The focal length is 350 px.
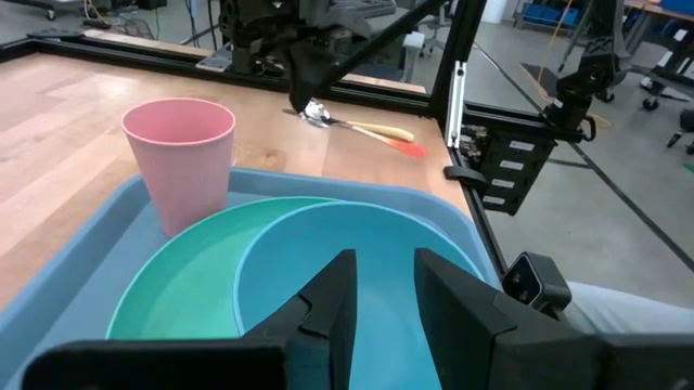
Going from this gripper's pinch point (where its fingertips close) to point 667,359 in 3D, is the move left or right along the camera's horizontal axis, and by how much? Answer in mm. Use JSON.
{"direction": "right", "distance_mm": 22}

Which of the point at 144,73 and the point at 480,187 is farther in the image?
the point at 144,73

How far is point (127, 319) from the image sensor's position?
22.3 cm

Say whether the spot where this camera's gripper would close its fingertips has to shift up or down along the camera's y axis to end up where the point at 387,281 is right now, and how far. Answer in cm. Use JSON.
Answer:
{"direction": "down", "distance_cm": 4.3}

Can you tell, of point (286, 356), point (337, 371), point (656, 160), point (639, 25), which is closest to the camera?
point (286, 356)

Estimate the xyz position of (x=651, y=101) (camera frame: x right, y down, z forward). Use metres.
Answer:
(3.464, -1.127, 3.992)

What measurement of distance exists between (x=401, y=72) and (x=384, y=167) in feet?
6.137

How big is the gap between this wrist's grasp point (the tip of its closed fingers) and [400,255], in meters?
0.156

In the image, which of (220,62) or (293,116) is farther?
(220,62)

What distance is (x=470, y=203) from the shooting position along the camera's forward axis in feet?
1.479

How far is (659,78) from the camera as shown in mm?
3591

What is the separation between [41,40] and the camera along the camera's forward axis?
0.623m

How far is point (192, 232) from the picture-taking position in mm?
282

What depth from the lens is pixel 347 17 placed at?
1.283 ft

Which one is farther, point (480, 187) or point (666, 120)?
point (666, 120)

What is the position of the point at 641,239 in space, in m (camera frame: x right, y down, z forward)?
(1.654, 0.233, 1.970)

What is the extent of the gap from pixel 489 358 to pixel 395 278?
206mm

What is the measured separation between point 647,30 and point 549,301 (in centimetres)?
475.2

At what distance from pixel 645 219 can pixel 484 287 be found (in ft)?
8.500

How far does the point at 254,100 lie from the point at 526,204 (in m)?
1.913

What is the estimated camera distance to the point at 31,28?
125.51 inches

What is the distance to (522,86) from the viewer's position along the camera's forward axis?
3902 mm

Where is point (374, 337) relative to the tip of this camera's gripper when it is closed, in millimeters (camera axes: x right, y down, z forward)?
(7, 79, 139)

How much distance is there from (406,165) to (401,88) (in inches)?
12.37

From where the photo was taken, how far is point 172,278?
0.857ft

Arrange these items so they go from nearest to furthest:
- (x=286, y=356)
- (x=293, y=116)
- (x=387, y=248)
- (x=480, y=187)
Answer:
(x=286, y=356)
(x=387, y=248)
(x=480, y=187)
(x=293, y=116)

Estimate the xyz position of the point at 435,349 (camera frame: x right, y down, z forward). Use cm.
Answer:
(2.1, 3.8, 8.8)
